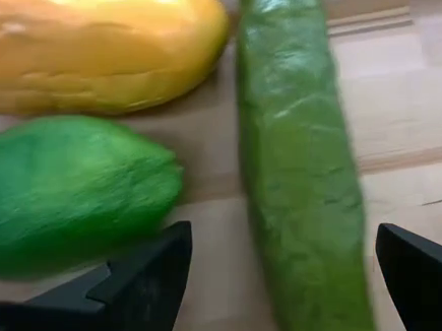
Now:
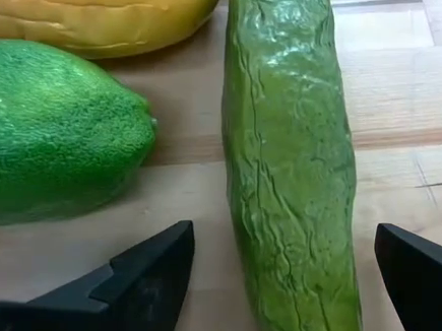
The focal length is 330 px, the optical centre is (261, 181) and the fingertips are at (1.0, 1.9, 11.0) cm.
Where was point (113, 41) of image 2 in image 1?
[136, 99]
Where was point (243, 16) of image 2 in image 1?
[253, 72]
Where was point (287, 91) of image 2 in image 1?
[299, 142]
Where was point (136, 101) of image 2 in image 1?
[165, 157]
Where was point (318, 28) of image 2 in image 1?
[322, 76]
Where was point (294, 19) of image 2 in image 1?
[299, 71]
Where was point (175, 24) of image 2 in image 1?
[188, 78]
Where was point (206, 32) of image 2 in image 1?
[214, 73]
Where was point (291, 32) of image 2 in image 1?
[297, 85]
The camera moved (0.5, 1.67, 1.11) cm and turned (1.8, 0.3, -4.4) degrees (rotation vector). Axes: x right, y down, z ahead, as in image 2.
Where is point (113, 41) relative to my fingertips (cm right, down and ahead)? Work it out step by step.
In image 1: (136, 99)
Lens distortion: small
Corrected for the turn = (136, 99) rotated by (-1.8, -0.3, 4.4) degrees = (141, 100)
Parallax in y = 100 - 41 = 59 px
Pixels from centre = 100 - 181 = -81 px
Depth = (focal length * move down - pixels from centre * move ahead) / parallax = (330 * 1.67 - (-81) * 1.11) / 59 = (551.1 - (-89.91)) / 59 = 641.01 / 59 = 10.9 cm
Right of the camera = (x - centre x) * depth / focal length = (113 - 261) * 10.9 / 330 = -4.9 cm
Down from the camera = (y - centre y) * depth / focal length = (41 - 181) * 10.9 / 330 = -4.6 cm
From the fingertips = (right, down, depth) - fingertips = (-4.9, -4.6, 10.9) - (1.0, 1.9, 11.0) = (-5.9, -6.5, -0.1) cm
Is that point where the fingertips would close? no
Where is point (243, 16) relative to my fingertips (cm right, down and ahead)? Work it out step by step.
In image 1: (253, 72)
Lens distortion: small
Corrected for the turn = (253, 72) rotated by (-1.8, -0.3, 4.4) degrees = (259, 83)
Parallax in y = 83 - 16 = 67 px
Pixels from centre = 83 - 181 = -98 px
Depth = (focal length * move down - pixels from centre * move ahead) / parallax = (330 * 1.67 - (-98) * 1.11) / 67 = (551.1 - (-108.78)) / 67 = 659.88 / 67 = 9.8 cm
Right of the camera = (x - centre x) * depth / focal length = (243 - 261) * 9.8 / 330 = -0.5 cm
Down from the camera = (y - centre y) * depth / focal length = (16 - 181) * 9.8 / 330 = -4.9 cm
From the fingertips = (right, down, depth) - fingertips = (-0.5, -4.9, 9.8) - (1.0, 1.9, 11.0) = (-1.5, -6.8, -1.2) cm
Is that point where the fingertips would close? no
